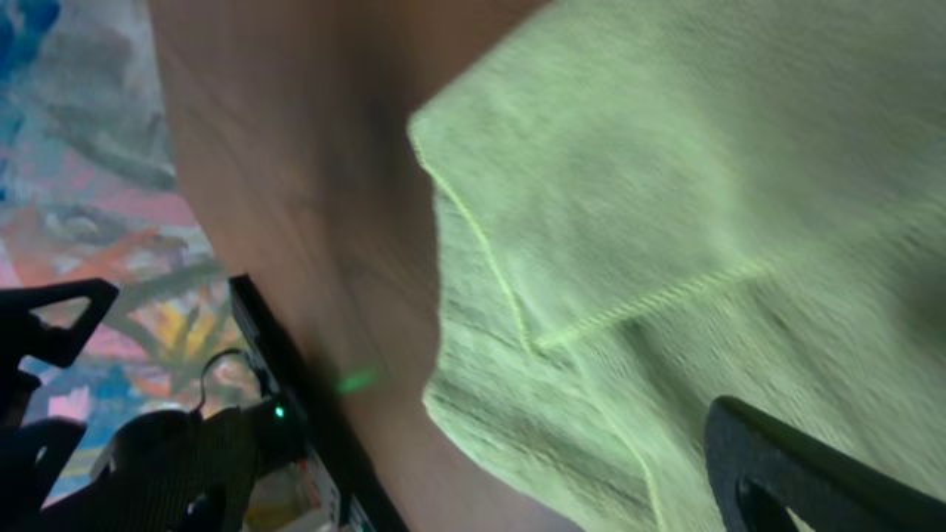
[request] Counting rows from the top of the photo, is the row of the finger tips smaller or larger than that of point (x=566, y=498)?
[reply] The row number is smaller for the finger tips.
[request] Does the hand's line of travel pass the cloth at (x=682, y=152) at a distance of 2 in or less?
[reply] no
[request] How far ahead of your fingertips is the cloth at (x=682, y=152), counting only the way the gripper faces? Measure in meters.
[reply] Estimated 0.061 m.
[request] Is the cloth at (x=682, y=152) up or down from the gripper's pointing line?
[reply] Move the gripper up.
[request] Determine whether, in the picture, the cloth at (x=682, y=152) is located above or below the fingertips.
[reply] In the picture, the cloth at (x=682, y=152) is above the fingertips.
